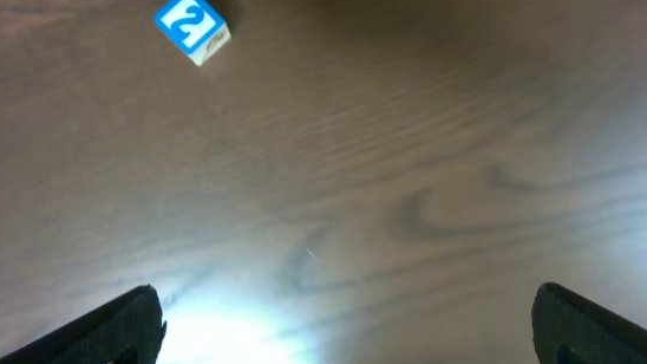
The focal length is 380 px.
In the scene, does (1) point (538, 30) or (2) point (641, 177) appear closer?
(1) point (538, 30)

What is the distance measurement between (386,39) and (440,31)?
0.041 meters

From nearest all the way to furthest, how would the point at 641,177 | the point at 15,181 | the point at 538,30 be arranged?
the point at 15,181
the point at 538,30
the point at 641,177

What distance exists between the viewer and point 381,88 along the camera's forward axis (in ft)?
0.882

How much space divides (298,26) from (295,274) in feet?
0.562

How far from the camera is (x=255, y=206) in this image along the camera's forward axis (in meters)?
0.266

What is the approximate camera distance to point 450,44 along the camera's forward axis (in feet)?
0.891

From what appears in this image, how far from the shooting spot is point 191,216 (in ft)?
0.859

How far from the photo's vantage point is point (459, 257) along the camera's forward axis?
0.286 m

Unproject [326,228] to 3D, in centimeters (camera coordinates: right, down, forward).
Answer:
(0.2, 3.3, 27.3)

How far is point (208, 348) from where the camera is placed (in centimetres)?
27.1

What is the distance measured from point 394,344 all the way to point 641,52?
0.989 feet

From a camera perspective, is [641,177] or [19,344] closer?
[19,344]

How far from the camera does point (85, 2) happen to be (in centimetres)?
24.3

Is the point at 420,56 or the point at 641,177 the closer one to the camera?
the point at 420,56

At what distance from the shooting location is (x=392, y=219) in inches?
10.93

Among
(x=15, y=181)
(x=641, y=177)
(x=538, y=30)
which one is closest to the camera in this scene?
(x=15, y=181)

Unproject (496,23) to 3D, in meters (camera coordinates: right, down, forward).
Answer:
(0.128, -0.118, 0.274)

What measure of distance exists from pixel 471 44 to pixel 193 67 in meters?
0.197

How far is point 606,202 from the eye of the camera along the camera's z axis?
29.7cm

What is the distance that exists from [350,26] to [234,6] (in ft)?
0.257

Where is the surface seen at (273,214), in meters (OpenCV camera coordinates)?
(-0.034, 0.022, 0.268)

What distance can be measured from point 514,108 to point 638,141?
115mm
